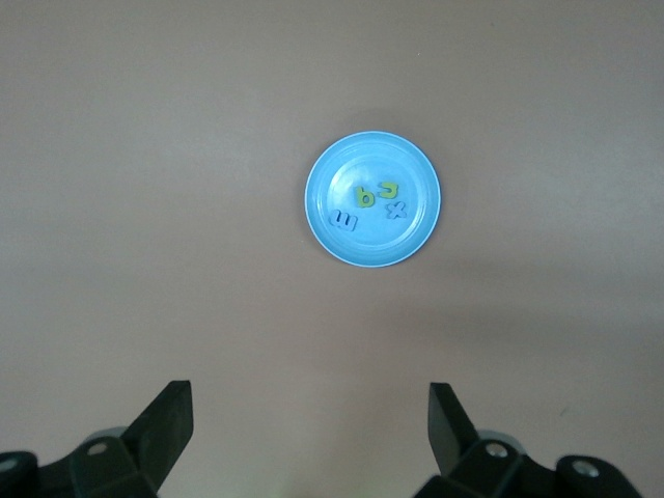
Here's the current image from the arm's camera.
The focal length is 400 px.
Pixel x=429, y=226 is 1.9 cm above the table.
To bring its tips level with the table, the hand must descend 47.0 cm.
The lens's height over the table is 62.3 cm.
